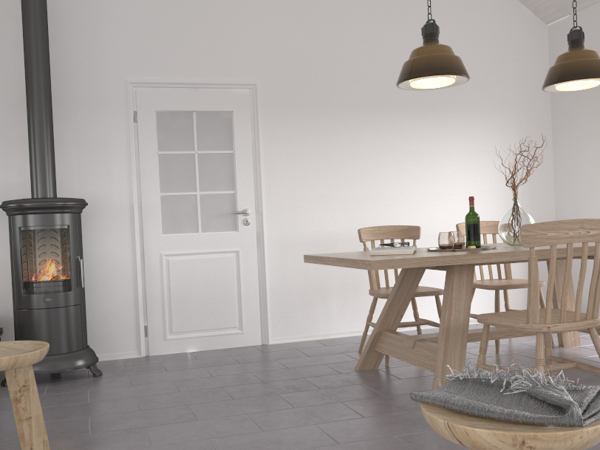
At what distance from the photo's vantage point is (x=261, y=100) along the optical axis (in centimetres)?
520

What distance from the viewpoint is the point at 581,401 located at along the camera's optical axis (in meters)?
1.55

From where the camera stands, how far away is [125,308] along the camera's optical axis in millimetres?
4835

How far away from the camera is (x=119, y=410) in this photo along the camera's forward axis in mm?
3400

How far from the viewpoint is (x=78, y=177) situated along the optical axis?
4.75 metres

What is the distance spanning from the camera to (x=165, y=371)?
14.2 ft

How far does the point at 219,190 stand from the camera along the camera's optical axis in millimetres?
5102

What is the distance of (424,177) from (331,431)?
3.16m

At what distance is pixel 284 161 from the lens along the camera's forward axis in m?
5.25

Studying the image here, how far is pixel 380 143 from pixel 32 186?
2772mm

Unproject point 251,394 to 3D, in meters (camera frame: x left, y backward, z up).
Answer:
(0.27, -3.62, -0.95)

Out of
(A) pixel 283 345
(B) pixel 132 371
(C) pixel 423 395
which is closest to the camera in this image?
(C) pixel 423 395

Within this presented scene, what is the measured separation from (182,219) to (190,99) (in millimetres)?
927

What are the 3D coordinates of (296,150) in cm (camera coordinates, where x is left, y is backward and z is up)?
(3, -528, 60)

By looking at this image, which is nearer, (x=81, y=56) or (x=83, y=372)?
(x=83, y=372)

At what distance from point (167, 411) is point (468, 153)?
11.9ft

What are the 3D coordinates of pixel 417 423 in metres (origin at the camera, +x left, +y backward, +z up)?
(-0.54, -3.00, -0.91)

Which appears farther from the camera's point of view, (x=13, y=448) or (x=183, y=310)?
(x=183, y=310)

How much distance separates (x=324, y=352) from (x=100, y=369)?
5.19ft

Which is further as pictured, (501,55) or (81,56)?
(501,55)

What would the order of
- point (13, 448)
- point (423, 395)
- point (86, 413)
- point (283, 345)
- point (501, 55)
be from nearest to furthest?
point (423, 395) → point (13, 448) → point (86, 413) → point (283, 345) → point (501, 55)

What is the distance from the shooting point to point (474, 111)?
5.81m

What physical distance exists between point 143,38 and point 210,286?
1946 millimetres
